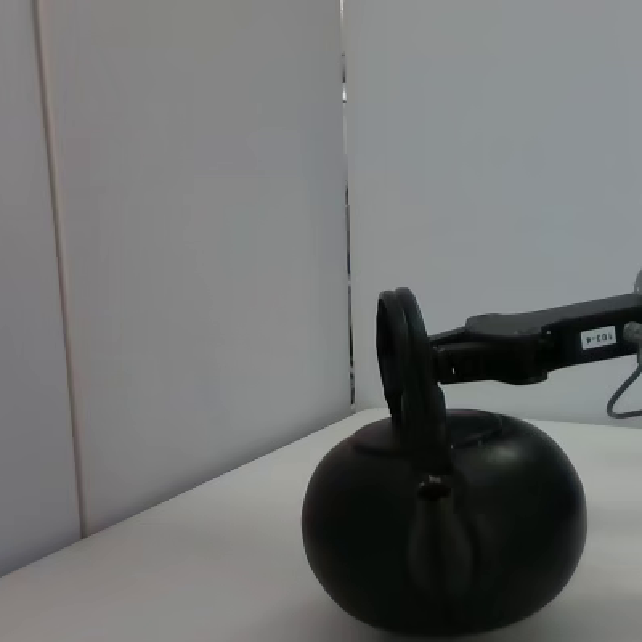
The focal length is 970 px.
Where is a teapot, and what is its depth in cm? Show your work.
Location: (445, 517)
Edge pixels: (323, 585), (499, 416)
Apparent span = sqrt((499 - 323)^2 + (585 - 416)^2) = 244 px
Real span ≈ 10.8 cm
Depth = focal length * real span / apparent span = 970 * 10.8 / 244 = 42.9 cm
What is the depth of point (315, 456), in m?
0.796
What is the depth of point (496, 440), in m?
0.417
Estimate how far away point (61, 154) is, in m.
0.593
